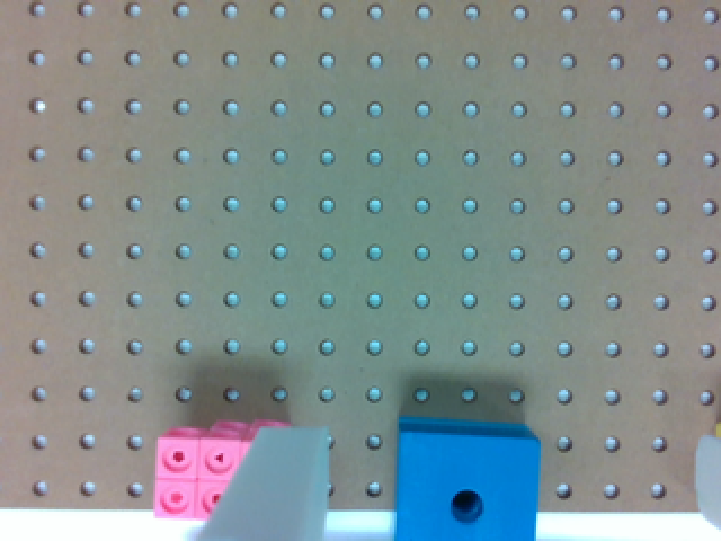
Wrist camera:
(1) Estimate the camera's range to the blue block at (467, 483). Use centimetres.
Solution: Estimated at 33.0 centimetres.
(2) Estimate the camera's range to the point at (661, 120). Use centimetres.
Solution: Estimated at 36.0 centimetres.
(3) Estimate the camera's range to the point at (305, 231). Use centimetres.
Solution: Estimated at 35.9 centimetres.
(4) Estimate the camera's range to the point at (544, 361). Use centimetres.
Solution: Estimated at 36.0 centimetres.
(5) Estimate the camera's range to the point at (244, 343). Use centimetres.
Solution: Estimated at 35.9 centimetres.
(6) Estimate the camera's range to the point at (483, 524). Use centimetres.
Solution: Estimated at 33.1 centimetres.
